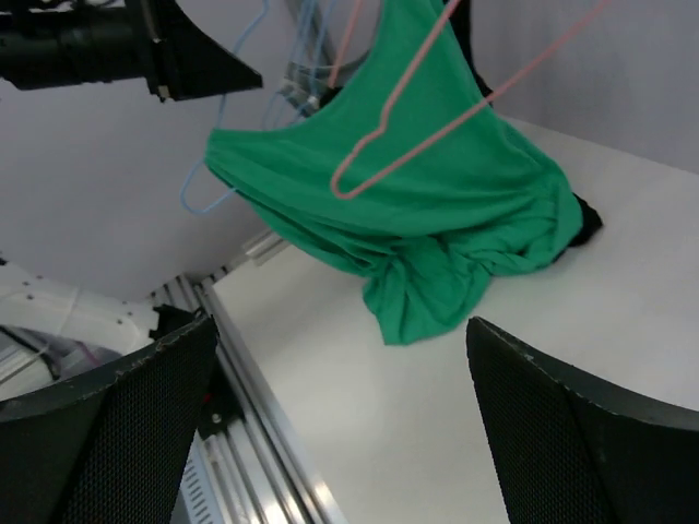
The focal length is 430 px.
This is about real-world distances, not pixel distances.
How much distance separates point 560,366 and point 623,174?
72.7 centimetres

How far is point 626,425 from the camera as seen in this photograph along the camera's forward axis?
65mm

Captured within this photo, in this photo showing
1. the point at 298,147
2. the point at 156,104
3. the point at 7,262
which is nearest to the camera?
the point at 298,147

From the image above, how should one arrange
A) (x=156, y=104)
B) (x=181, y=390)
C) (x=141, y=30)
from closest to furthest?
1. (x=181, y=390)
2. (x=141, y=30)
3. (x=156, y=104)

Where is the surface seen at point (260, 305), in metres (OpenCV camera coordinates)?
(-0.159, 0.071, 0.768)

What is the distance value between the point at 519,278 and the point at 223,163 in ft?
1.435

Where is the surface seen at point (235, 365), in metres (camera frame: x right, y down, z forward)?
(-0.186, 0.162, 0.696)

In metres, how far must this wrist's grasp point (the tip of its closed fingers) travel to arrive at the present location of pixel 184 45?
0.337

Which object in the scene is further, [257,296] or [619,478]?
[257,296]

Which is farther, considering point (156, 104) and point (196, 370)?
point (156, 104)

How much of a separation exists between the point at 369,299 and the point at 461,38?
40.2 centimetres

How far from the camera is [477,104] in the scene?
51.9 centimetres

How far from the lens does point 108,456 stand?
0.081m

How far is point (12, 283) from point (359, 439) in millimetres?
450

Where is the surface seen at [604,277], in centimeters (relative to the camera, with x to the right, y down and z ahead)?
(34.7, 1.7, 57.8)

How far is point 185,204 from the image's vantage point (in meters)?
0.817

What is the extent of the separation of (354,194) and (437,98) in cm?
15.1

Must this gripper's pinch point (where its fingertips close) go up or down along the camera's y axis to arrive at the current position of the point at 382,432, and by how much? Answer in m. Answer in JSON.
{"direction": "down", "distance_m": 0.191}

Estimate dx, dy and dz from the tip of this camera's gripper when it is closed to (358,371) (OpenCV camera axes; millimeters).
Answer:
(17, 131, 462)

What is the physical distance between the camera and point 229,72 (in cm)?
39.4

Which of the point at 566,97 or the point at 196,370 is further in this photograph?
the point at 566,97

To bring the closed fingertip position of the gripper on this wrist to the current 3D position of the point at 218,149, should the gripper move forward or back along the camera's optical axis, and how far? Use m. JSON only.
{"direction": "forward", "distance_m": 0.291}

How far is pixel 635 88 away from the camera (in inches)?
25.21

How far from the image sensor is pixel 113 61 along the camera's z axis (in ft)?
1.164

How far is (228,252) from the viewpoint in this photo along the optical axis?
93.4cm

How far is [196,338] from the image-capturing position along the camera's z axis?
128mm
